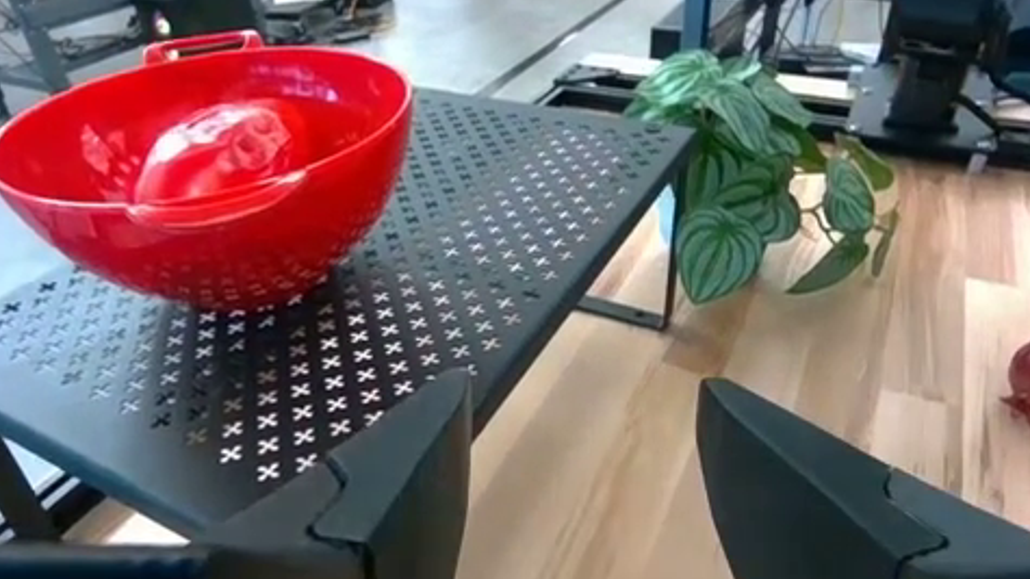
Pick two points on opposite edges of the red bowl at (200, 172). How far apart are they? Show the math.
Actual span ≈ 14.6 cm
Edges: (7, 124), (385, 201)
Span in pixels = sqrt((385 - 7)^2 + (201 - 124)^2) = 386 px
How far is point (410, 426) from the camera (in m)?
0.086
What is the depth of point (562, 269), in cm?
29.7
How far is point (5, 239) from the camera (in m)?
2.416
